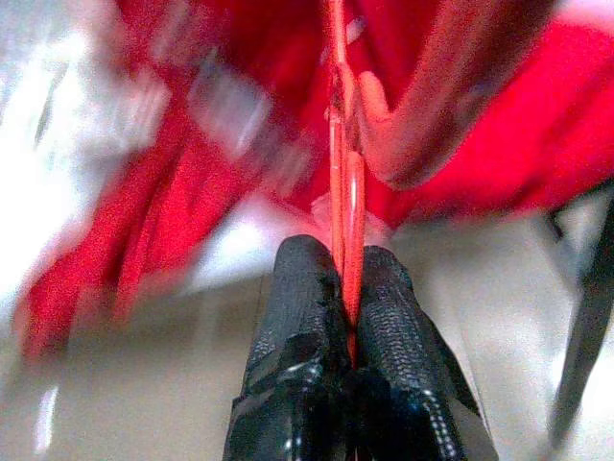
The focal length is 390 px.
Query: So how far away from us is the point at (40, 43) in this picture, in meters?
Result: ~0.397 metres
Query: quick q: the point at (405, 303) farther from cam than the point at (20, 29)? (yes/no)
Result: no
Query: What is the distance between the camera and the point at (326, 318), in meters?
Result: ~0.062 metres
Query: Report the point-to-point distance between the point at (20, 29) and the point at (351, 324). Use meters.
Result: ~0.502 metres
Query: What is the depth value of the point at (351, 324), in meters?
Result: ~0.067 metres
